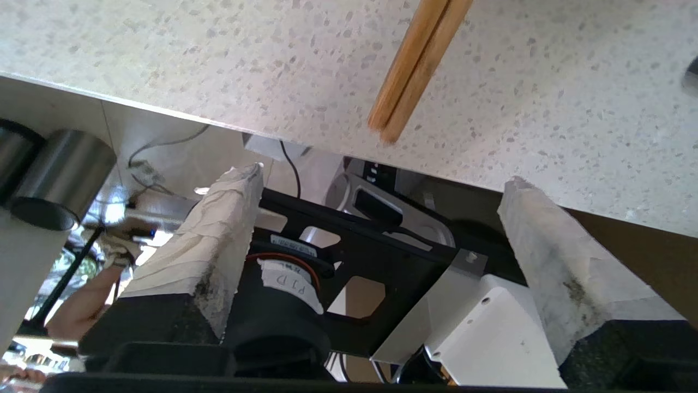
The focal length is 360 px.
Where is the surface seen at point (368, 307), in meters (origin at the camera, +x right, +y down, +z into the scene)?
(0.020, 0.114, 0.386)

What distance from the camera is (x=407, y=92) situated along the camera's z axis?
12.4 cm

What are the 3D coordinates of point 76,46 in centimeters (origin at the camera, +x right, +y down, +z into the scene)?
(-11.6, -6.6, 15.0)

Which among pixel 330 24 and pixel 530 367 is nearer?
pixel 330 24

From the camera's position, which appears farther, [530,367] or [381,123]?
[530,367]

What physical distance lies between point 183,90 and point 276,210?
12.9 centimetres

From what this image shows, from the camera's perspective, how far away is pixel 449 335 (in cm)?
42.0

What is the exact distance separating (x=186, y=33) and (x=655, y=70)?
8.38 inches

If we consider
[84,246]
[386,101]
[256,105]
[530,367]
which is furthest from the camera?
[84,246]

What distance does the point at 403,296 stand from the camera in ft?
1.193

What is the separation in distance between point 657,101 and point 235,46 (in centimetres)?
20.9

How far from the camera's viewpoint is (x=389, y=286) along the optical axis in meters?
0.349

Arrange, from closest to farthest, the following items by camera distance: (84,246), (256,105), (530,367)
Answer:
(256,105)
(530,367)
(84,246)

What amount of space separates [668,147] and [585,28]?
11.0 centimetres

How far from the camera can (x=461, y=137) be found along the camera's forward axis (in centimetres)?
19.9

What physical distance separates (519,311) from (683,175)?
21.0 cm

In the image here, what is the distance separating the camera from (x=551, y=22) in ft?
0.484

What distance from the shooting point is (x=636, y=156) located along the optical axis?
212mm

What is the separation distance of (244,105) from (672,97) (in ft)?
0.706

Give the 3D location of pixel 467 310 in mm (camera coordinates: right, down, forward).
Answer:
(134, 124, 407)

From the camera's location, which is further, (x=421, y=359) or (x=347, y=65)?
(x=421, y=359)

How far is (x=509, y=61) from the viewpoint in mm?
162

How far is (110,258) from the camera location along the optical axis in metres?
1.780
